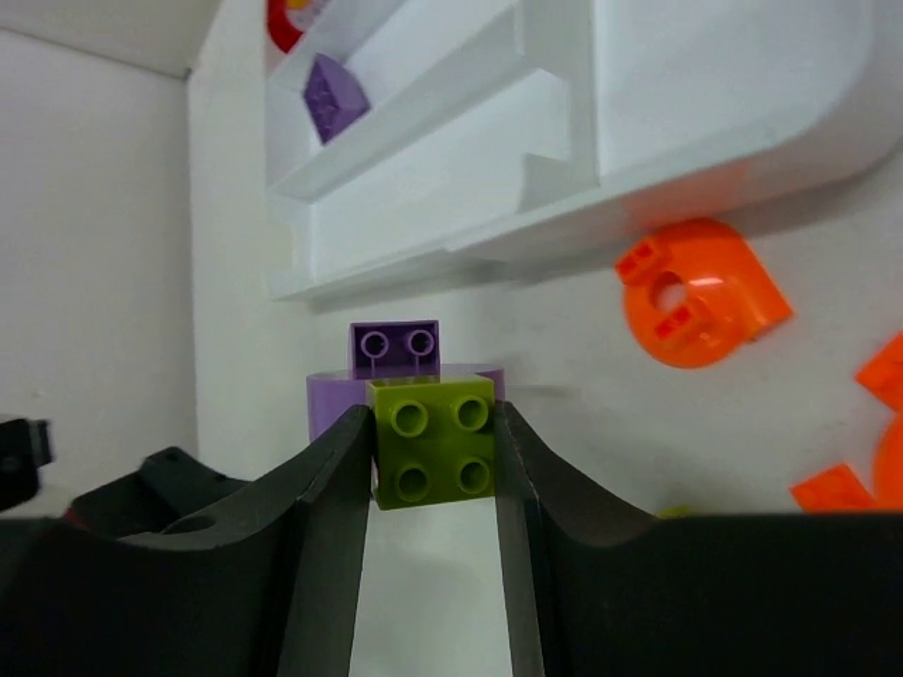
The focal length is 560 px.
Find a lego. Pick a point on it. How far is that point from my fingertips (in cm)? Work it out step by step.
Where the fingertips would meet: pixel (434, 414), depth ≈ 14.9 cm
Lego: pixel (700, 260), depth ≈ 16.5 cm
Ahead = object depth - fingertip depth = 16.5 - 14.9 = 1.6 cm
Right of the fingertips ≈ 7.8 cm
Down from the fingertips ≈ -4.4 cm
Straight-line distance = sqrt(ahead^2 + right^2 + down^2) = sqrt(1.6^2 + 7.8^2 + (-4.4)^2) = 9.1 cm
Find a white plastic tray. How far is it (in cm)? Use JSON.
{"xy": [534, 127], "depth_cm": 22.8}
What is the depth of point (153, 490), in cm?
28.8
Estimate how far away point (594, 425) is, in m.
0.209
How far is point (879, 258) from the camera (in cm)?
13.8
